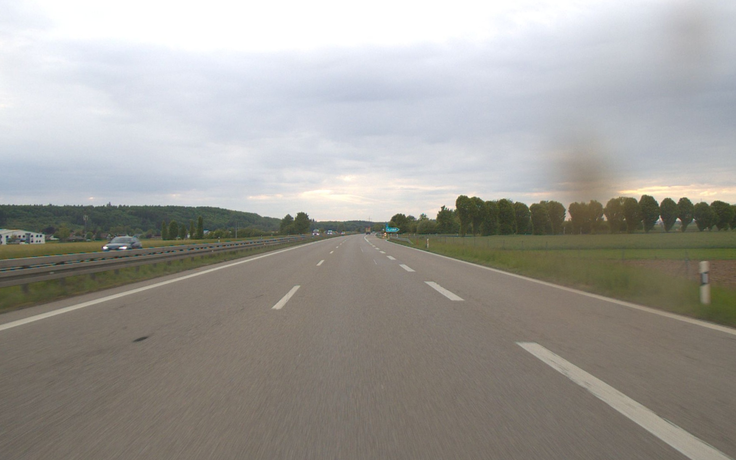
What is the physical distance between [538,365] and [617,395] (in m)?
1.46

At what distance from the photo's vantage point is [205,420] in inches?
219

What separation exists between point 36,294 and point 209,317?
5536mm

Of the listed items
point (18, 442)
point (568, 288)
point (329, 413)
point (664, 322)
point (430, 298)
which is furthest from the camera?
point (568, 288)

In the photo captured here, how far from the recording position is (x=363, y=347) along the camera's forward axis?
9.11 m

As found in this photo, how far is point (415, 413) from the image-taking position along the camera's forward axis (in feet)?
19.2

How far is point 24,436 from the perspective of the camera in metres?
5.11

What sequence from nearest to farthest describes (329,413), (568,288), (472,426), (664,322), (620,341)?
(472,426) → (329,413) → (620,341) → (664,322) → (568,288)

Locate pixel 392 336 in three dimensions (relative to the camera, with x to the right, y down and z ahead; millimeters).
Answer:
(360, 1509, 10128)

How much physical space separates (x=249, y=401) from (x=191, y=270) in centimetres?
2105

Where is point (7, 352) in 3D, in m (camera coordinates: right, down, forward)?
(-4.53, 1.47, 8.52)

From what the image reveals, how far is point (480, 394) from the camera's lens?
6.60 metres

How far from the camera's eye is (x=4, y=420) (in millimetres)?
5482

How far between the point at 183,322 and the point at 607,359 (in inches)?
267

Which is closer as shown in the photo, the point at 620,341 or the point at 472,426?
the point at 472,426

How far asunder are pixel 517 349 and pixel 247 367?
11.9ft

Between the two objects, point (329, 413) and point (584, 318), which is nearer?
point (329, 413)

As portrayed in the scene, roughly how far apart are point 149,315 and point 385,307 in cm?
464

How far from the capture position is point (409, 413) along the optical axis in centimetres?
583

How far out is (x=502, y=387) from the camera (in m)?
6.84

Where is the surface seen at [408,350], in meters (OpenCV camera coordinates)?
(0.52, 1.50, 8.87)

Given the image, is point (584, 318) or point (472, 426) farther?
point (584, 318)

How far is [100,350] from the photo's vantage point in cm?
877
